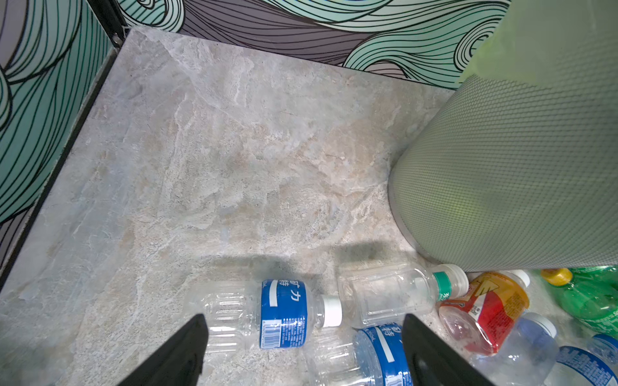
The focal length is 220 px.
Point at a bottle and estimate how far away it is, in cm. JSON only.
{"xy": [479, 317], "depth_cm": 25.2}
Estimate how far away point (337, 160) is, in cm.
36.0
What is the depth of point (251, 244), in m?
0.287
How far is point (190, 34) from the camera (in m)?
0.412
